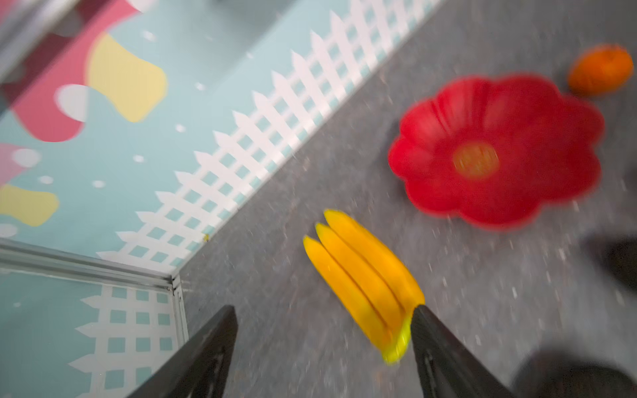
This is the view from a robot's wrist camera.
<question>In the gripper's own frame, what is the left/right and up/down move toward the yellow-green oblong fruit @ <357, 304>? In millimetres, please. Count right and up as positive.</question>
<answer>[55, -194]</answer>
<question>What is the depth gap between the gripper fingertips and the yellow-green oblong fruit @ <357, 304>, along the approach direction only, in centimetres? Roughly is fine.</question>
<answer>16</answer>
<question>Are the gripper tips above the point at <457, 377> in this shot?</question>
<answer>yes</answer>
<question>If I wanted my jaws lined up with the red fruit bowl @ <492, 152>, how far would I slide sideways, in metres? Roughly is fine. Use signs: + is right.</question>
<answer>0.28</answer>
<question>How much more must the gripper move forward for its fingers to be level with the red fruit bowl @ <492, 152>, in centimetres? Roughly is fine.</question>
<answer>28</answer>
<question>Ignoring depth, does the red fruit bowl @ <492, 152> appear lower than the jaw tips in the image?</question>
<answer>no</answer>
